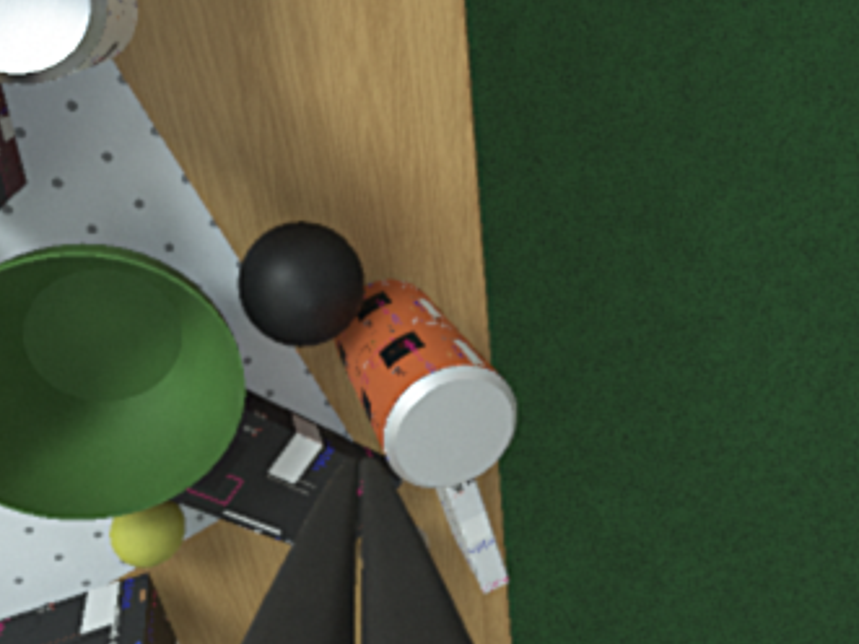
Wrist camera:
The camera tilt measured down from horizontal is 59 deg.
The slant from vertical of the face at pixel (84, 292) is 90 deg.
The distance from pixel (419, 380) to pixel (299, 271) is 3.1 inches.
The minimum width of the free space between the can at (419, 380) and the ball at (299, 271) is 0.2 inches.
